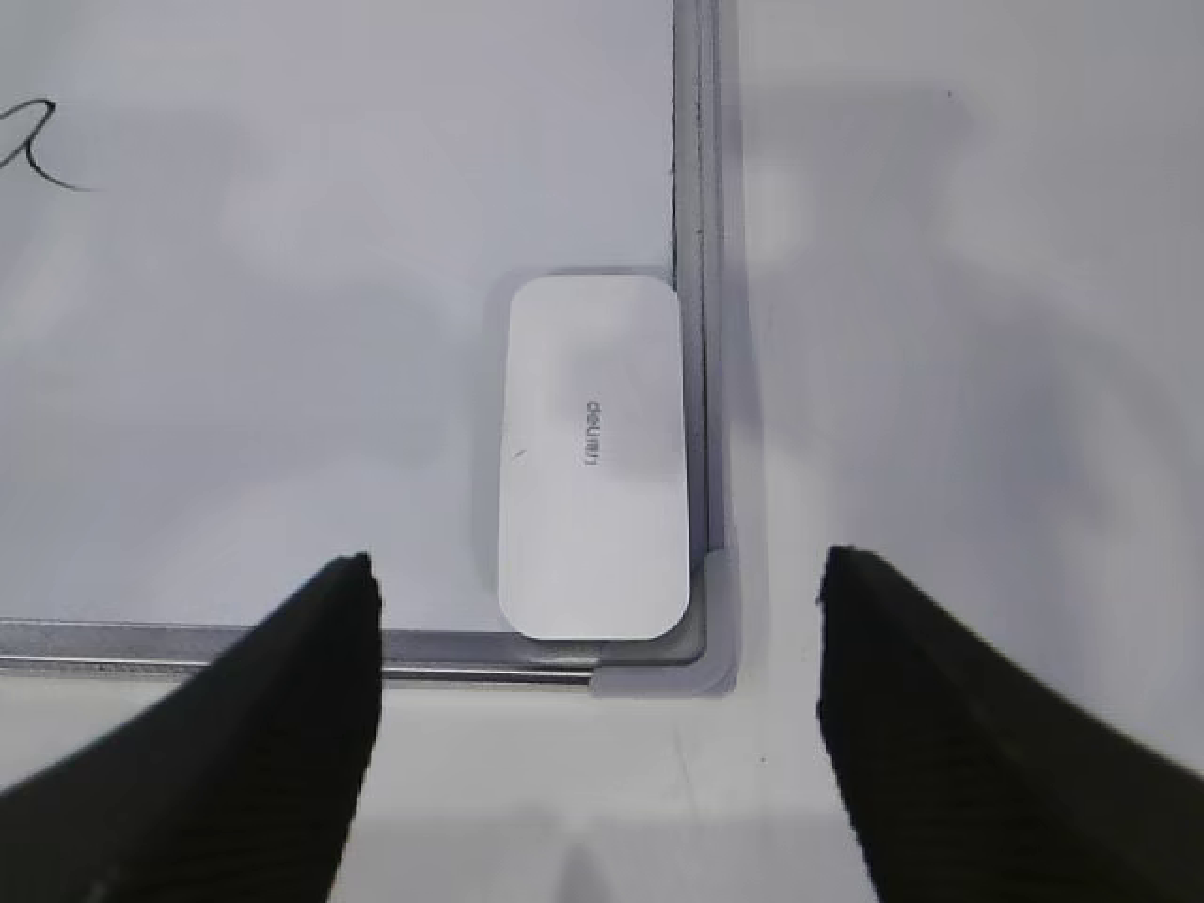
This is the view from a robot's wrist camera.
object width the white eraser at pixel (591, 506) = 0.063m.
